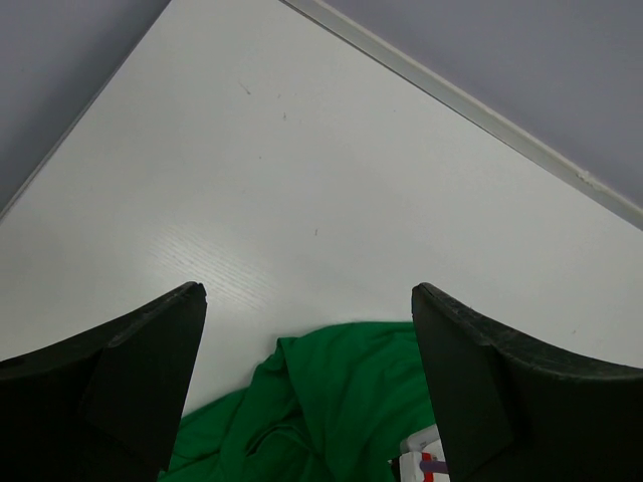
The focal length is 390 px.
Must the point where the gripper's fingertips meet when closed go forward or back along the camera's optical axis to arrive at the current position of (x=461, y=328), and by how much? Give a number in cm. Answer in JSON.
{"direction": "back", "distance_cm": 5.1}

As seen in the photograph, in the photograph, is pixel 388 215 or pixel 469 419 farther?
pixel 388 215

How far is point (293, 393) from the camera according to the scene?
15.94 inches

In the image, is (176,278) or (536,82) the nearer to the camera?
(176,278)

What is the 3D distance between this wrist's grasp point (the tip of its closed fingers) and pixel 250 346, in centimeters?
29.1

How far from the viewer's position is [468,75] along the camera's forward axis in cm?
51.7

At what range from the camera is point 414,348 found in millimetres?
441

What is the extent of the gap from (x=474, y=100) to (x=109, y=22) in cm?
46.2

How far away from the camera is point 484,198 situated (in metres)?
0.517

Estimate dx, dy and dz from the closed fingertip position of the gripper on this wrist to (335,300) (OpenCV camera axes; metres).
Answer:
(0.018, 0.045, 0.297)

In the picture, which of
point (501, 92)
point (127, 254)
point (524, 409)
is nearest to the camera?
point (524, 409)

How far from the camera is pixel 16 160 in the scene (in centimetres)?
39.4

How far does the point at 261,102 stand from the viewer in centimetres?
46.8

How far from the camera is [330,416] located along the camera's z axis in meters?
0.398

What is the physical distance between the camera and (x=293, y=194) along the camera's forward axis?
1.500ft

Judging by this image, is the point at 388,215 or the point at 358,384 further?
the point at 388,215

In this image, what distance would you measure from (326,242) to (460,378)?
14.16 inches

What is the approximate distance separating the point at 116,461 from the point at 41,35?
1.366ft

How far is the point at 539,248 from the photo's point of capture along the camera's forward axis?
52.3 cm

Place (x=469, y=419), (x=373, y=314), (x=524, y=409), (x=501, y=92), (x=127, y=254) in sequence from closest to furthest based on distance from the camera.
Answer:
1. (x=524, y=409)
2. (x=469, y=419)
3. (x=127, y=254)
4. (x=373, y=314)
5. (x=501, y=92)

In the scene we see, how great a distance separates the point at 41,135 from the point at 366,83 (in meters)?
0.375

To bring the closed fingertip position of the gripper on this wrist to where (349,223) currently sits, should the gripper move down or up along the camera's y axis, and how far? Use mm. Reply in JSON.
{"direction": "up", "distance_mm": 44}

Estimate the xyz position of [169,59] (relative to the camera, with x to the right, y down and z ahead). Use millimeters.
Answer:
(-180, -217, 451)

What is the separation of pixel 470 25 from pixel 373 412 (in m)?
0.449

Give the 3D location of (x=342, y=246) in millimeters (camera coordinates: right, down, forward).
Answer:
(21, 0, 460)

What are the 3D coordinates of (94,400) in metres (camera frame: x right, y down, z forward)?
(-0.046, 0.031, 0.078)

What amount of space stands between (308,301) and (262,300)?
0.168 ft
